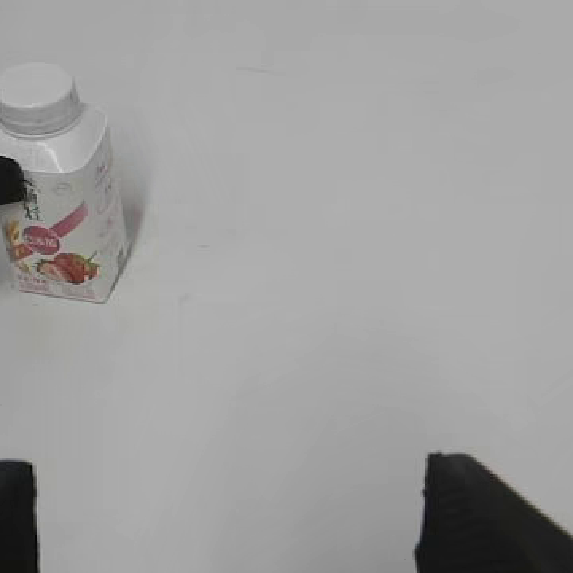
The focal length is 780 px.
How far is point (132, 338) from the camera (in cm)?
43.7
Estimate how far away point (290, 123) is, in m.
0.540
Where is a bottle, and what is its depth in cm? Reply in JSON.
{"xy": [64, 204], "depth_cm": 38.3}
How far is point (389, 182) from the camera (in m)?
0.502
